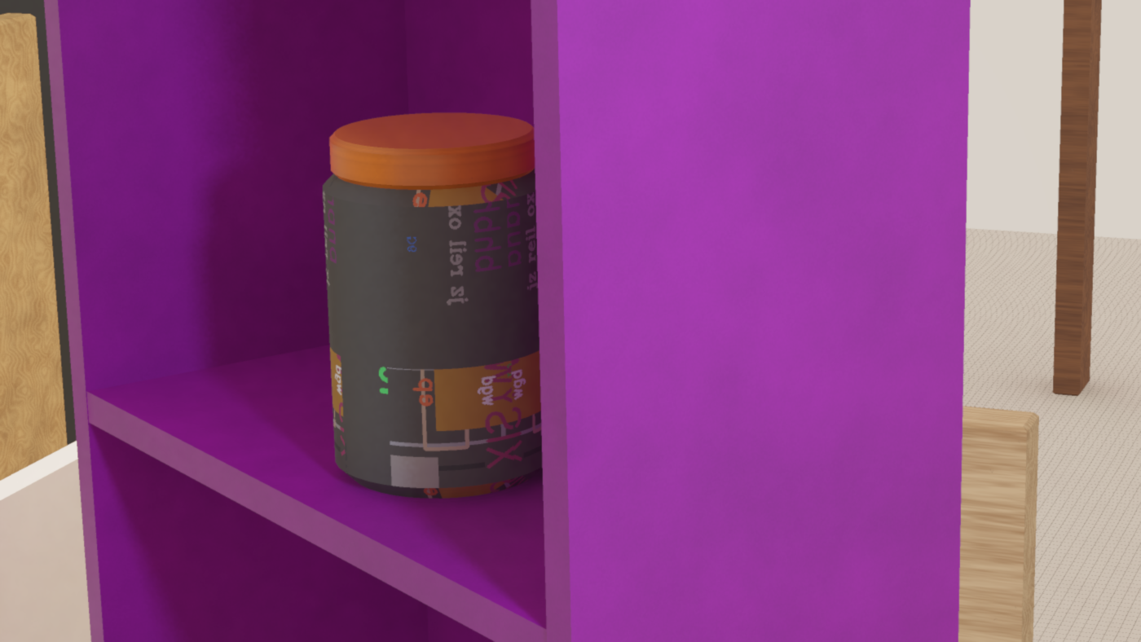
Query: Along the viewing direction, how far away is the surface at (752,150)?
Options: 81 centimetres | 49 centimetres
Result: 81 centimetres
Query: Which one's further back, the jar near (434,303) or the surface at (1031,441)?
Options: the jar near (434,303) | the surface at (1031,441)
Result: the surface at (1031,441)
Query: Give me the range from the camera to the surface at (498,283).
Options: 93 centimetres | 37 centimetres | 59 centimetres | 23 centimetres
Result: 93 centimetres
Query: How far is the surface at (290,387) from where the picture was taken?
Options: 109 centimetres | 67 centimetres | 25 centimetres | 41 centimetres
Result: 109 centimetres
Query: please estimate depth for the surface at (896,434)
Options: 87 centimetres | 50 centimetres
Result: 87 centimetres
Query: what is distance of the surface at (306,530) to the camera
Options: 45 centimetres | 200 centimetres | 95 centimetres
Result: 95 centimetres
